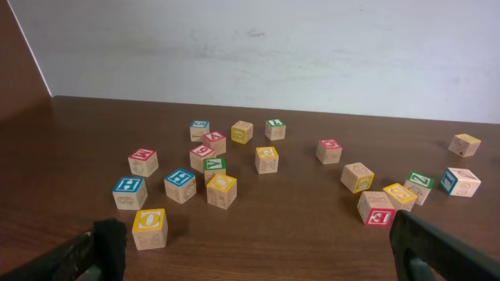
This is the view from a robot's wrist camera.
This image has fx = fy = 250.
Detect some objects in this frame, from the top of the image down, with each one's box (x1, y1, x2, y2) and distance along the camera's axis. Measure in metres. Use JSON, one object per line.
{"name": "wooden alphabet block", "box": [265, 119, 286, 140], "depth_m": 0.479}
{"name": "wooden alphabet block", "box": [190, 120, 209, 142], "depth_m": 0.469}
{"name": "wooden alphabet block", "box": [231, 121, 253, 144], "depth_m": 0.466}
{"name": "wooden alphabet block", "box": [202, 131, 226, 155], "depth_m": 0.430}
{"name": "wooden alphabet block", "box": [448, 133, 481, 157], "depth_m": 0.461}
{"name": "wooden alphabet block", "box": [316, 139, 342, 165], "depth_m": 0.417}
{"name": "wooden alphabet block", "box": [190, 144, 216, 173], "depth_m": 0.395}
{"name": "wooden alphabet block", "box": [255, 147, 279, 174], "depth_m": 0.388}
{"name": "wooden alphabet block", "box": [128, 148, 159, 177], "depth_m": 0.371}
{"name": "wooden alphabet block", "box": [204, 158, 226, 184], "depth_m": 0.361}
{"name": "wooden alphabet block", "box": [341, 162, 374, 194], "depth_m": 0.355}
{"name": "wooden alphabet block", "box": [440, 168, 481, 197], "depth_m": 0.361}
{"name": "wooden alphabet block", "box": [164, 169, 196, 204], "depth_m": 0.324}
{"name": "wooden alphabet block", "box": [404, 173, 434, 205], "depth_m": 0.344}
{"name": "wooden alphabet block", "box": [207, 174, 237, 209], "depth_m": 0.321}
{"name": "wooden alphabet block", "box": [112, 176, 148, 210], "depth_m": 0.309}
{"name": "wooden alphabet block", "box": [383, 183, 417, 212], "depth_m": 0.319}
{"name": "wooden alphabet block", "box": [357, 191, 396, 226], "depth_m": 0.303}
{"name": "wooden alphabet block", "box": [132, 208, 168, 251], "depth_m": 0.265}

